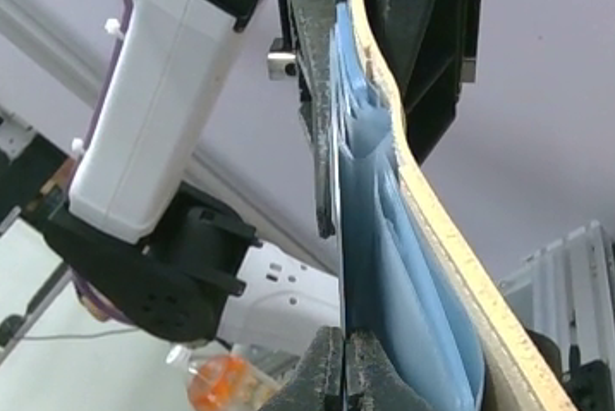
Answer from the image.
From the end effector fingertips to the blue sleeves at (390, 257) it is 25 mm.
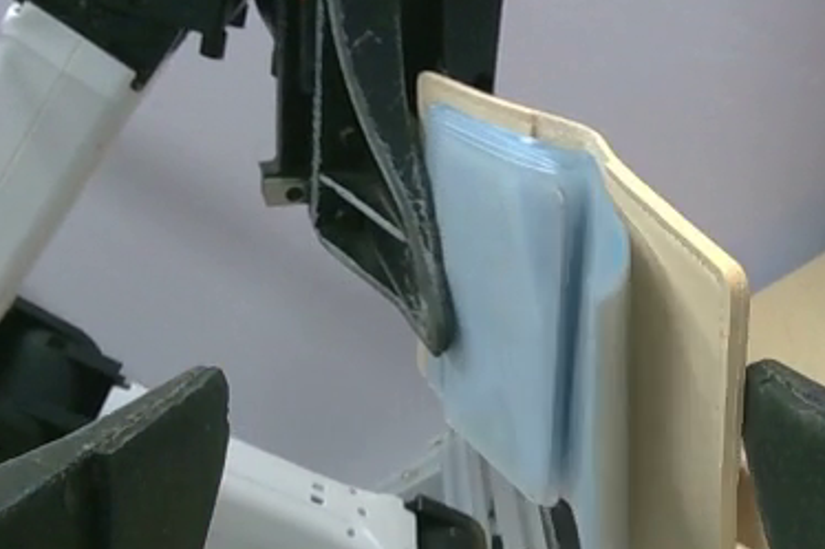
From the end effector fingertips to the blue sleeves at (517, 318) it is 61 mm.
